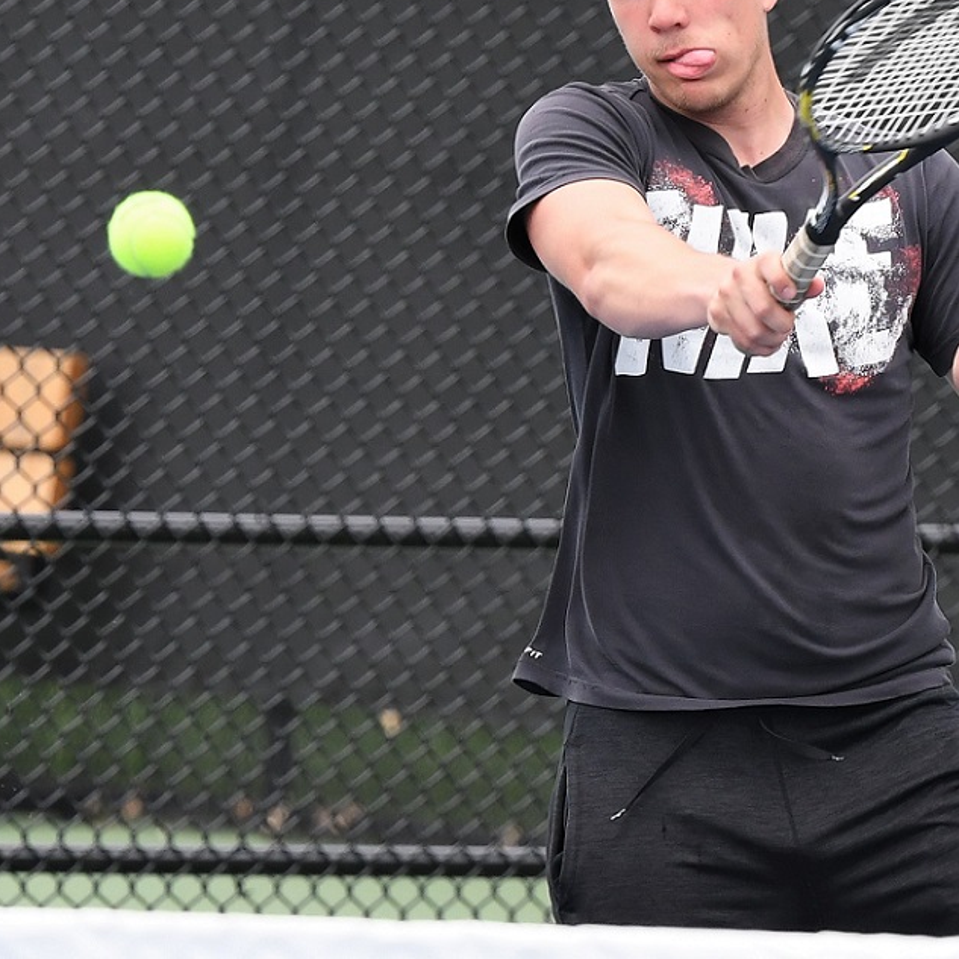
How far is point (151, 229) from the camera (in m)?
10.716
